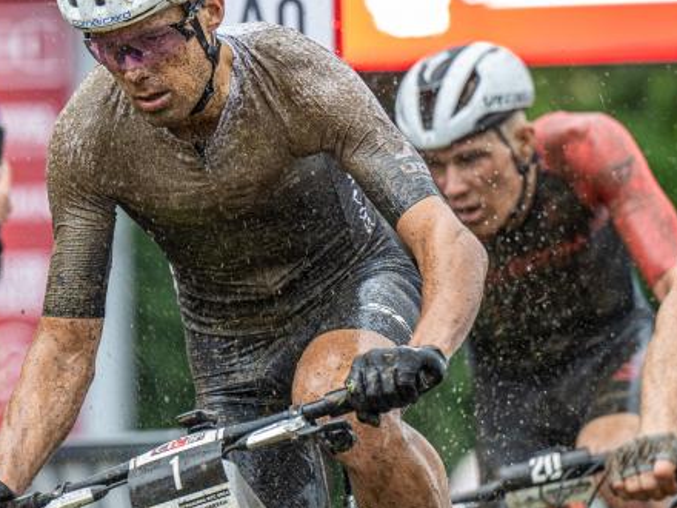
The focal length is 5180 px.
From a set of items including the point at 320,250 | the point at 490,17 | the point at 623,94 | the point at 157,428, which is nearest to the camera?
the point at 320,250

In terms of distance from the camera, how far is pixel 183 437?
11.9 meters

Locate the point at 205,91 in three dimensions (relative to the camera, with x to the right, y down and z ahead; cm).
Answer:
(-34, -41, 1308)

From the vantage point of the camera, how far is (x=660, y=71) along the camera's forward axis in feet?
120

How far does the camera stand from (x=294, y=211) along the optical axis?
1361cm

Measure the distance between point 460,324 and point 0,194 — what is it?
15.0ft

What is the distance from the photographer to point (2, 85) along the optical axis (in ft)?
86.2

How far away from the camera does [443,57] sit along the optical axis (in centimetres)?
1774

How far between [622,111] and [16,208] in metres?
10.9

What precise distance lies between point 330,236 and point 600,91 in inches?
869

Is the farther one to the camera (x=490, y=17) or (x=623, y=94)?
(x=623, y=94)

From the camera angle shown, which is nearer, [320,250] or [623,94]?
[320,250]

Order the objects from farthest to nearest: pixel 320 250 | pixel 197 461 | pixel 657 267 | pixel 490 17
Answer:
pixel 490 17, pixel 657 267, pixel 320 250, pixel 197 461

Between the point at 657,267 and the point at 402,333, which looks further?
the point at 657,267

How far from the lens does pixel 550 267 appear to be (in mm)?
17213

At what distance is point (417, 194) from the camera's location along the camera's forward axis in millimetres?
12818

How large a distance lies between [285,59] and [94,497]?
1917 mm

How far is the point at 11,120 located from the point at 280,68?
13.2 metres

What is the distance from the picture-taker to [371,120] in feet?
43.4

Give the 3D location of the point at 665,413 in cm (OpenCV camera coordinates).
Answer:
(80, 39, 1264)

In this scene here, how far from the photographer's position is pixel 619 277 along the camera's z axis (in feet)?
57.7

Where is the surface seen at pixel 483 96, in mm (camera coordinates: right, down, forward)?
(484, -525, 17272)

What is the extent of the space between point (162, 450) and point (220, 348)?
2.18 meters
